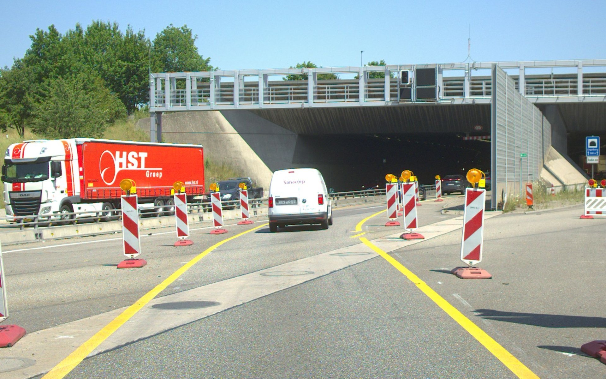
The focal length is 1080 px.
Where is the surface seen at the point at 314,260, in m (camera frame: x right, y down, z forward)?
(0.24, 1.27, 18.53)

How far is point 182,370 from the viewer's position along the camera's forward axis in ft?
26.7

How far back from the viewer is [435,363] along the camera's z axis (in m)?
8.44

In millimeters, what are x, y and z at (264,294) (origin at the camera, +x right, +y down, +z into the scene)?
(-434, 1305, 13042)

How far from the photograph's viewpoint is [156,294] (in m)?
13.5

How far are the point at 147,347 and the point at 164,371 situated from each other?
3.54 ft

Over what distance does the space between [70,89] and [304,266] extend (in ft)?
194

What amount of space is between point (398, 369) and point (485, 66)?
65.9 m

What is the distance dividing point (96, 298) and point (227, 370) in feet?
18.2

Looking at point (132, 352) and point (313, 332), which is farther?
point (313, 332)

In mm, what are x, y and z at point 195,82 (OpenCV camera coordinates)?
(-7548, -7365, 77576)

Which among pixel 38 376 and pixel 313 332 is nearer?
pixel 38 376

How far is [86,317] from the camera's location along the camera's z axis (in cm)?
1140

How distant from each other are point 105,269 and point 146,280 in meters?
2.88

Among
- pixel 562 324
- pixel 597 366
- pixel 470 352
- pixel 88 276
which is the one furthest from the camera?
pixel 88 276

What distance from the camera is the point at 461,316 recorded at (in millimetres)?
11198

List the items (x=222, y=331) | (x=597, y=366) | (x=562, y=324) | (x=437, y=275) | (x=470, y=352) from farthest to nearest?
(x=437, y=275), (x=562, y=324), (x=222, y=331), (x=470, y=352), (x=597, y=366)

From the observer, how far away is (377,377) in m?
7.91

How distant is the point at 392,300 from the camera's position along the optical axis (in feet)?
41.2

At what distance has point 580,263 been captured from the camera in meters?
17.5

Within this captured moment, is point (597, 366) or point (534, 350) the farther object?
point (534, 350)

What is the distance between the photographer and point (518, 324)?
35.1 ft

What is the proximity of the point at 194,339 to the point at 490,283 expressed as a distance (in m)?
5.99
